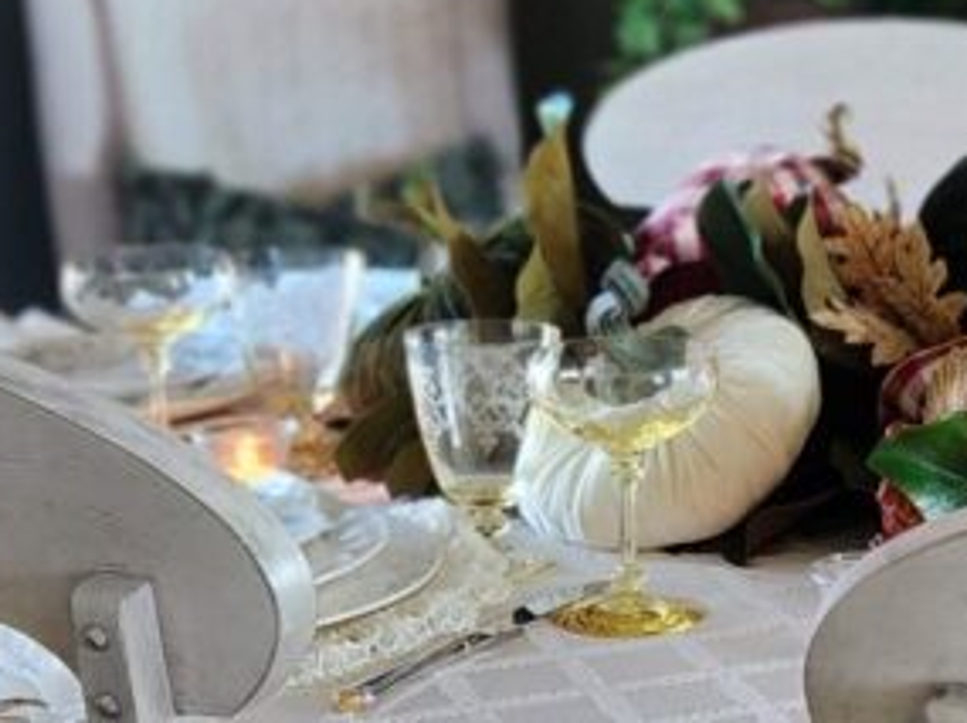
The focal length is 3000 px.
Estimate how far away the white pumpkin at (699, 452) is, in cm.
139.1
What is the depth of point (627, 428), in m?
1.34
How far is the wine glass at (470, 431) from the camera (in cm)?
137.4
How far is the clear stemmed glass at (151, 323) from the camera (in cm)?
172.2
